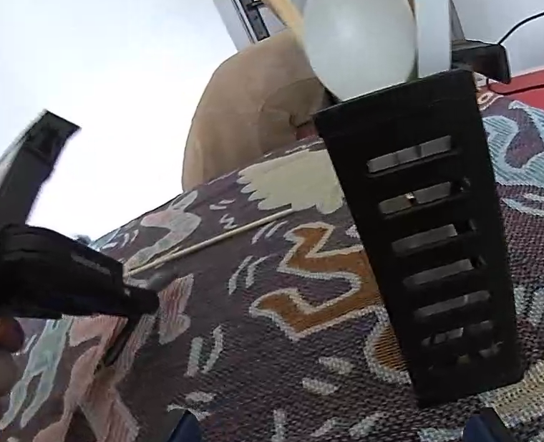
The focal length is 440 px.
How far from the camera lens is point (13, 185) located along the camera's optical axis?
0.21 metres

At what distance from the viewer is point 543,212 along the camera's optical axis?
22.9cm

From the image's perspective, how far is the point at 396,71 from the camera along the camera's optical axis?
0.13 m

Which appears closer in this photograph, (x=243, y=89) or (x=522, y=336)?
(x=522, y=336)

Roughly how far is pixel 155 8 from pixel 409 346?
5.791 ft

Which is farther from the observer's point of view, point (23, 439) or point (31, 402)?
point (31, 402)

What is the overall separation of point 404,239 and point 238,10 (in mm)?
1692

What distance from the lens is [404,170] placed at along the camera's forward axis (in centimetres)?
11.8

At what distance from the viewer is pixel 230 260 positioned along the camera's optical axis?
36.0 cm

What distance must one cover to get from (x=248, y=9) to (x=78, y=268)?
5.284 ft

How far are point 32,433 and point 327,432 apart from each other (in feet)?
0.80

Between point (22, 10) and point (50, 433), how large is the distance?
189.9 cm

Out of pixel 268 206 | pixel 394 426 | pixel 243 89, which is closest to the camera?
pixel 394 426

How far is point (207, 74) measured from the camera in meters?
1.69

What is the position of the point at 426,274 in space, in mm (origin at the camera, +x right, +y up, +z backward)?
(48, -16, -132)

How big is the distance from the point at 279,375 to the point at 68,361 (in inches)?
8.93

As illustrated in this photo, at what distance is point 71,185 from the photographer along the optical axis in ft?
6.10

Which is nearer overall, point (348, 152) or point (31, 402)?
point (348, 152)

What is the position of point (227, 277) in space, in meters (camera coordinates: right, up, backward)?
(-0.034, -0.042, -0.332)

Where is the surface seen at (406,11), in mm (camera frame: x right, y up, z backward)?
(40, 68, -125)

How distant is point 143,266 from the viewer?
16.97 inches

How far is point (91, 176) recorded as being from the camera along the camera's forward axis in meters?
1.85

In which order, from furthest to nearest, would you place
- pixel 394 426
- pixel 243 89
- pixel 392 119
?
pixel 243 89, pixel 394 426, pixel 392 119
